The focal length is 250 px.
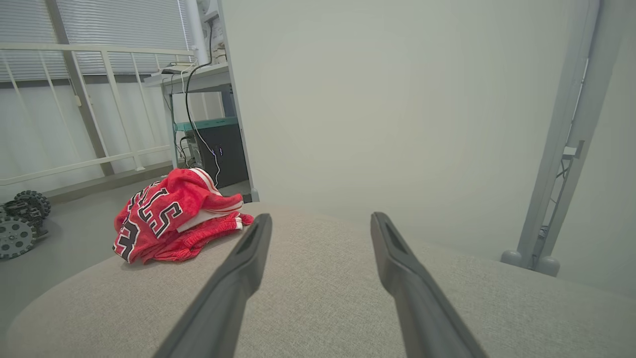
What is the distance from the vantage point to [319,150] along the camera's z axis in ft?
2.699

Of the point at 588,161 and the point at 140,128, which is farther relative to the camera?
the point at 140,128

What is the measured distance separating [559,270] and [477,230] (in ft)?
0.589

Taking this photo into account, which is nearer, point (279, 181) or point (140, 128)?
point (279, 181)

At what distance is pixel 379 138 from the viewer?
0.679 metres

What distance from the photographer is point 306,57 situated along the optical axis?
0.735 metres

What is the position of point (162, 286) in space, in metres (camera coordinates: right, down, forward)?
(-0.211, 0.145, 0.329)

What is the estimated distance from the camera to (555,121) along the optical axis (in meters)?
0.451

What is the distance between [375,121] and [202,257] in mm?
524

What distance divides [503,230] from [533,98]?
0.295m

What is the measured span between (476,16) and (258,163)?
2.780 feet

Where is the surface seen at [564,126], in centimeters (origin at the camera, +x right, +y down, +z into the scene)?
(46.5, -10.1, 44.6)

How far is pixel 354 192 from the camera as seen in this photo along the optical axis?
78.9cm

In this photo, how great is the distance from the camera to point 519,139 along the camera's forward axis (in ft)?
1.614

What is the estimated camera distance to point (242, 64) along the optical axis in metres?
0.914

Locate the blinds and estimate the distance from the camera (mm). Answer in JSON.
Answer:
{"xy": [99, 25], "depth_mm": 1901}

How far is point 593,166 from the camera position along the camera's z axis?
1.438 feet

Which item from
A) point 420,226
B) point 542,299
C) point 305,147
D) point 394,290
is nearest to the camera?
point 394,290
